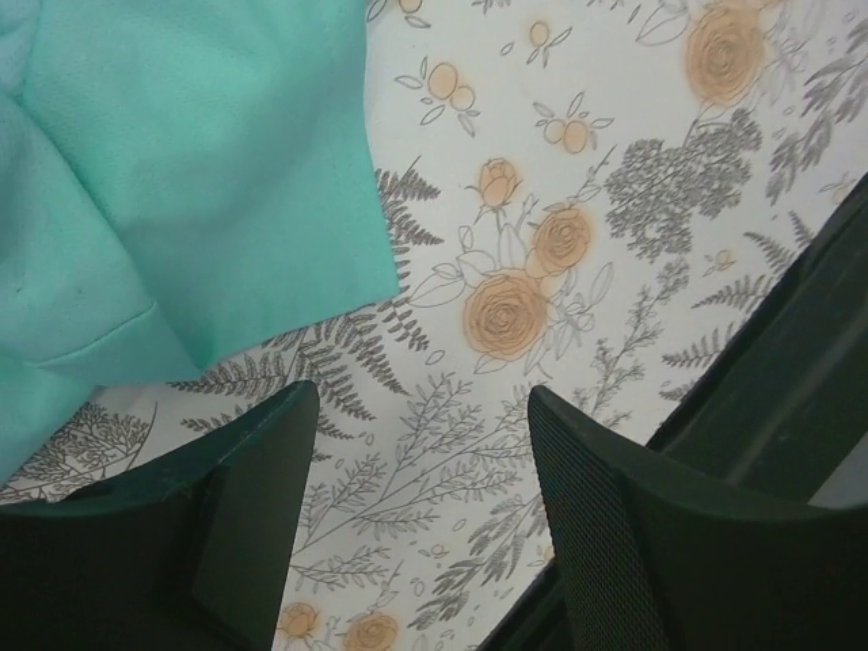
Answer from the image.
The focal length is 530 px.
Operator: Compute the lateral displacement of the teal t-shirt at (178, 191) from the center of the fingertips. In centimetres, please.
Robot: Probably 7.1 centimetres to the left.
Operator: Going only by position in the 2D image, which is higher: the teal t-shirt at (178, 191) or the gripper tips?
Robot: In the 2D image, the teal t-shirt at (178, 191) appears higher than the gripper tips.
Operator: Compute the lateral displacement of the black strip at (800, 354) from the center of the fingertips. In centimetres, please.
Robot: Probably 21.0 centimetres to the right.
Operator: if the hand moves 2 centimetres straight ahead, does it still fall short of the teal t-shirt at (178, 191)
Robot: Yes.
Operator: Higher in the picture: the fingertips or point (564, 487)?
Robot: In the picture, the fingertips appear higher than point (564, 487).
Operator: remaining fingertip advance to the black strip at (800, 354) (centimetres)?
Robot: 9.6 centimetres or so.
